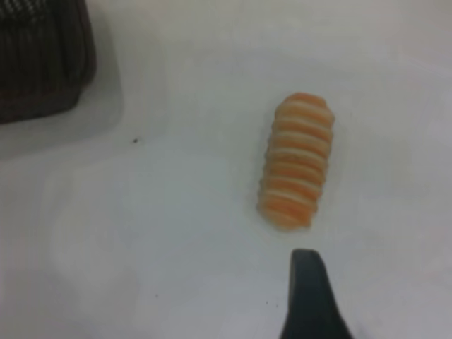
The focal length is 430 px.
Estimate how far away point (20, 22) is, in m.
0.481
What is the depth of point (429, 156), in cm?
45.3
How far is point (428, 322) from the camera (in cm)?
39.1
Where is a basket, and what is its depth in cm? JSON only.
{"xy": [42, 57], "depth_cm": 47.5}
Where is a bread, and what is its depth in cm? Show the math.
Location: (296, 170)
Endpoints: (265, 155), (327, 168)
Size in the image = sqrt((327 - 265)^2 + (168 - 155)^2) = 63 px
Actual size ≈ 6.3 cm
Depth = focal length * actual size / size in the image = 430 * 6.3 / 63 = 43.0 cm
